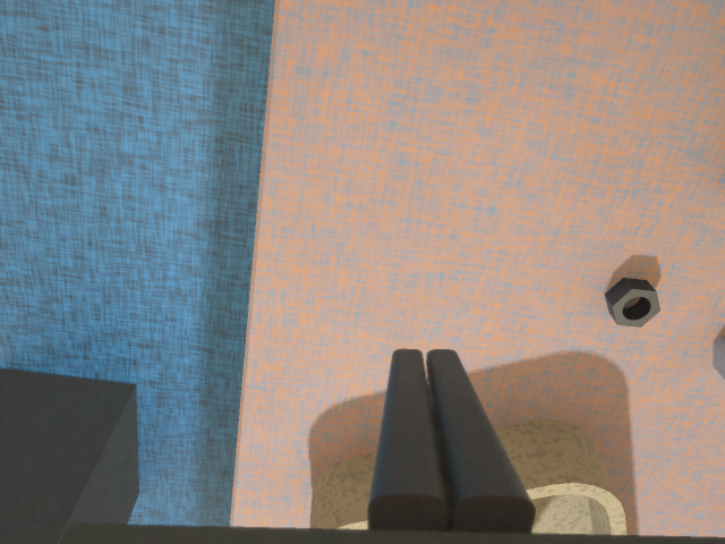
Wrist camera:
Q1. dist the spot at pixel (683,390) to the nut @ (636,311)? A rough figure will do. Reply in plain English.
A1. They're about 64 mm apart.

Q2. Verify: the spot at pixel (68,246) has smaller depth from the camera than the nut @ (636,311).
A2. no

Q3. Next: the spot at pixel (235,247) or the spot at pixel (274,69), which is closer to the camera? Reply in plain English.
A3. That's the spot at pixel (274,69).

Q4. Depth comparison between the spot at pixel (188,375) and the spot at pixel (681,183): which is farther? Reply in plain English.
A4. That would be the spot at pixel (188,375).

Q5. Need depth of the spot at pixel (551,201) from the camera. A rough figure will do. Reply in plain English.
A5. I'd say 242 mm.

Q6. Camera distance of the spot at pixel (683,390)? A rough figure will do. Reply in plain English.
A6. It's roughly 294 mm from the lens.

